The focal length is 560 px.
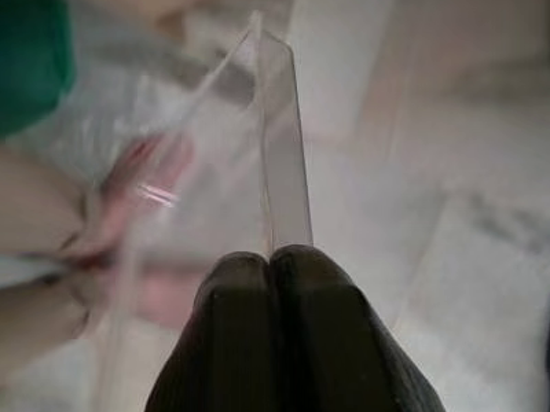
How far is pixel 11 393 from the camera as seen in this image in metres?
0.83

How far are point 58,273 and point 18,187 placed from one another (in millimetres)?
213

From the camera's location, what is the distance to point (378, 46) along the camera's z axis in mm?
673

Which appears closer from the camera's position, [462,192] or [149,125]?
[462,192]

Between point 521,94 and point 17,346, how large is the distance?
595mm

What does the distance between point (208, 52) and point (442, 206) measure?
0.36 m

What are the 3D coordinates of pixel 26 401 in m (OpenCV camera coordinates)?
(-0.388, 0.306, 0.826)

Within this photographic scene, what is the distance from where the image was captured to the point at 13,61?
755mm

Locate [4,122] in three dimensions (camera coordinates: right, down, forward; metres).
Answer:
(-0.406, -0.125, 0.806)

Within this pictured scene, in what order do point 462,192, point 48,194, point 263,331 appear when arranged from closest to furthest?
point 263,331, point 48,194, point 462,192

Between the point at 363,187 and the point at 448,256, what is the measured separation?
0.12 m

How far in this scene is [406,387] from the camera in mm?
64

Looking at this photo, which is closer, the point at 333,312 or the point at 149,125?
the point at 333,312

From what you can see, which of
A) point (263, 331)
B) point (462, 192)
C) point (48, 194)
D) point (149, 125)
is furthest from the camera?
point (149, 125)

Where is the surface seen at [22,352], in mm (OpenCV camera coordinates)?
(-261, 151, 548)

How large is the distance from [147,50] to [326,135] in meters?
0.29

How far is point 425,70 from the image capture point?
25.87 inches

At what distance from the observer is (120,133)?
2.585 ft

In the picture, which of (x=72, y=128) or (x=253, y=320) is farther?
(x=72, y=128)

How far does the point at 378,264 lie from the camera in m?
0.66

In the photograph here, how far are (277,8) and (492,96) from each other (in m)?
0.28

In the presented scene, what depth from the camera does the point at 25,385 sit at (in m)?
0.83

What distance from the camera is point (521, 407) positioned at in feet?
1.99
